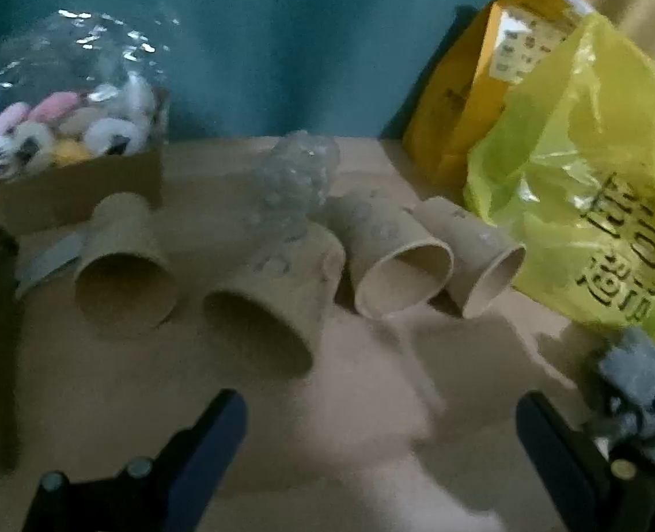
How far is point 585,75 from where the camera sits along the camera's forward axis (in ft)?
0.60

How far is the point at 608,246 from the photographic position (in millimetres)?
243

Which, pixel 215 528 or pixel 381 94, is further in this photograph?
pixel 381 94

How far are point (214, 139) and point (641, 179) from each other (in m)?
0.43

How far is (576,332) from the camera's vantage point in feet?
0.88

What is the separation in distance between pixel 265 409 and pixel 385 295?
0.393 ft

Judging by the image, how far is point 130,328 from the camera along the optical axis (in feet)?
0.70

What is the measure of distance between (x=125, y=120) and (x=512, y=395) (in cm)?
38.8

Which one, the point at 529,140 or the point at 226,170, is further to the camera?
the point at 226,170

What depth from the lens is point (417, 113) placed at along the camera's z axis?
0.37 meters

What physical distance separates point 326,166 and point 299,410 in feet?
0.60

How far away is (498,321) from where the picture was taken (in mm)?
266

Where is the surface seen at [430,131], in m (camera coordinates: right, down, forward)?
(0.107, -0.150, 0.359)

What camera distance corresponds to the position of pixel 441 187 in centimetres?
37.2

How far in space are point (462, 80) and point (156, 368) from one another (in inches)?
13.83

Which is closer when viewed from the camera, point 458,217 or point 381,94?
point 458,217

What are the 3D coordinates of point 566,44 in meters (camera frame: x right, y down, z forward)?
(0.175, -0.182, 0.190)

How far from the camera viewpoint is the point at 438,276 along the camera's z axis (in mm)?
243

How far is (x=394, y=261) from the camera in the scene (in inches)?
10.53

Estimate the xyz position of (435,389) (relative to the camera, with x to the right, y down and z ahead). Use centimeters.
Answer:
(7.2, 8.3, 22.1)

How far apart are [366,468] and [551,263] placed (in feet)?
0.76

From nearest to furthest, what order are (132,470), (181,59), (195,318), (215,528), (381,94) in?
(132,470), (215,528), (195,318), (181,59), (381,94)

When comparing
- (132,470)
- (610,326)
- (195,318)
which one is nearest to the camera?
(132,470)
